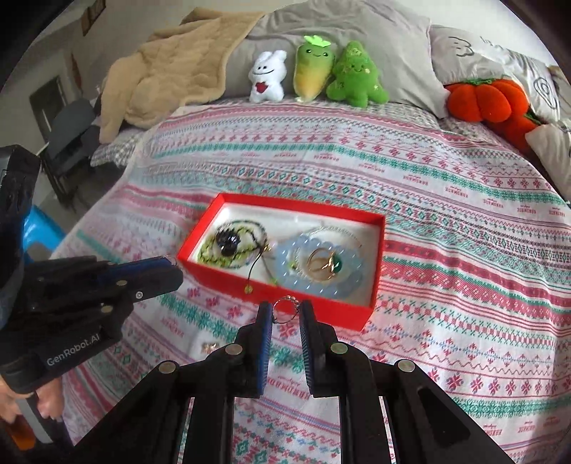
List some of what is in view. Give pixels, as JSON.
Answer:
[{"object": "gold ring", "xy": [327, 265]}, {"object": "thin silver hoop", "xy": [286, 309]}]

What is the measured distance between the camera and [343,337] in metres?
0.177

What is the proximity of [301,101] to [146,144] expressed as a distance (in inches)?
20.27

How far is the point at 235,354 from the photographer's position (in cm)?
7.4

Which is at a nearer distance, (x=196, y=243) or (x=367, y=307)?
(x=367, y=307)

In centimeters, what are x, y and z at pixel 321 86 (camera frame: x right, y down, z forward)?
(9.7, -45.7, 48.4)

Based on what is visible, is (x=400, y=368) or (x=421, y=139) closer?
(x=400, y=368)

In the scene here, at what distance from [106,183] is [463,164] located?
1.261 meters

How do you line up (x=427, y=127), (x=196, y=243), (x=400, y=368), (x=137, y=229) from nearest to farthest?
(x=400, y=368)
(x=196, y=243)
(x=137, y=229)
(x=427, y=127)

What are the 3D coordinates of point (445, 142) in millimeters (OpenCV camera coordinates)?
(294, -201, 291)

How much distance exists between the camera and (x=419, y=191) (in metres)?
0.268

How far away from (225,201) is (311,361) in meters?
0.213

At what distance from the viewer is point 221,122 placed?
43.8 centimetres

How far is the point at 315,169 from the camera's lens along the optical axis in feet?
1.007

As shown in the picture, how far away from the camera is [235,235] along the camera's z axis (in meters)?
0.207

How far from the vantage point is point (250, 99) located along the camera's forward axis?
1.797 feet

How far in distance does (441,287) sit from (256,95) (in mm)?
654

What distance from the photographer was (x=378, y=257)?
0.171 metres
